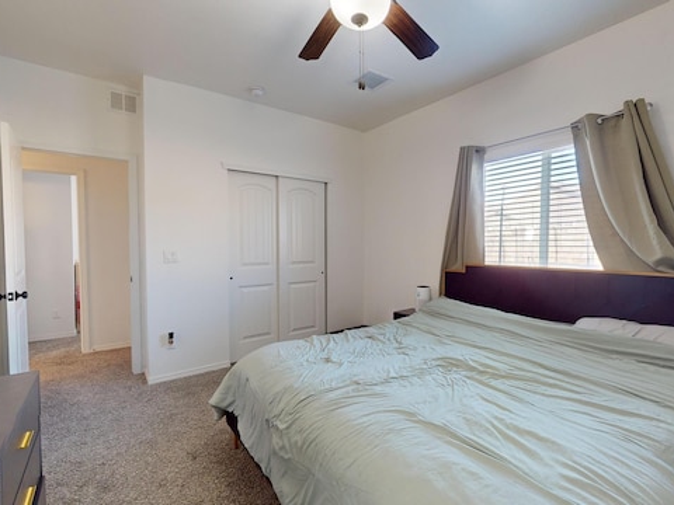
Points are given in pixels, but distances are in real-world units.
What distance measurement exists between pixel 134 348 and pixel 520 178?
3.78 metres

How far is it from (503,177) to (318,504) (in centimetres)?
272

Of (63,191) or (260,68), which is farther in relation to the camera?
(63,191)

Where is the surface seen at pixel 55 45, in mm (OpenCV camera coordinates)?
(-2039, -1514, 2660)

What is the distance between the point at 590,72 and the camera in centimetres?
224

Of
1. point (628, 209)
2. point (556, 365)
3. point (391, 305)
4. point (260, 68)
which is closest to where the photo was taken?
point (556, 365)

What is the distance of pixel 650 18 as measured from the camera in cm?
196

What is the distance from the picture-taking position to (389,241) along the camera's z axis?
405cm

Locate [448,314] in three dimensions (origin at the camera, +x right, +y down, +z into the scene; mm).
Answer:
(906, 500, 2678)

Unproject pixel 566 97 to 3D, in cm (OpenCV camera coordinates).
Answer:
(168, -113, 237)

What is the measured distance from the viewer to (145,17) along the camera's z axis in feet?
7.47

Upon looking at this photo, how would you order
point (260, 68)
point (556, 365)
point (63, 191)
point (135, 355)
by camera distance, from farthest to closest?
point (63, 191), point (135, 355), point (260, 68), point (556, 365)

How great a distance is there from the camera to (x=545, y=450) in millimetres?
1009

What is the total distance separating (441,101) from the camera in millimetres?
3329

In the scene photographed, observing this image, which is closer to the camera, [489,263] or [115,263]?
[489,263]

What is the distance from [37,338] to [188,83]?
3.79m

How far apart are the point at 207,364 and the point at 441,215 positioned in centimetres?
272

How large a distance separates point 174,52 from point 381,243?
271 centimetres

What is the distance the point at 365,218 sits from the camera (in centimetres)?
445

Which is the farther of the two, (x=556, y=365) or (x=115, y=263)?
(x=115, y=263)

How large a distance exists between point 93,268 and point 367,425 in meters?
4.08

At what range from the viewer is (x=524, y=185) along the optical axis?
8.83 feet

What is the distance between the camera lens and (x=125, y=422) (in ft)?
8.08
